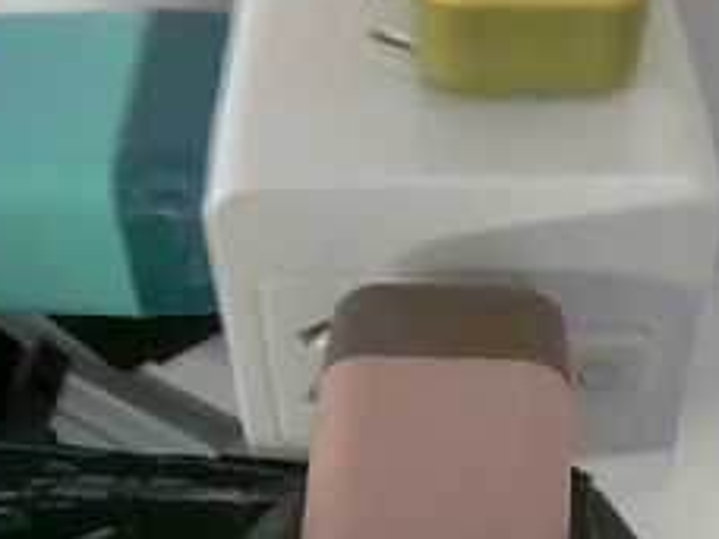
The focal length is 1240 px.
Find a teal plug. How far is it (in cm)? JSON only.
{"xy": [36, 152], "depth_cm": 15.4}
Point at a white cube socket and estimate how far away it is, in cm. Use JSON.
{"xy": [351, 174], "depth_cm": 13.4}
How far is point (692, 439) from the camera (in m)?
0.23
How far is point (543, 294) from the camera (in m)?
0.14
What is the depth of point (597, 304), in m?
0.14
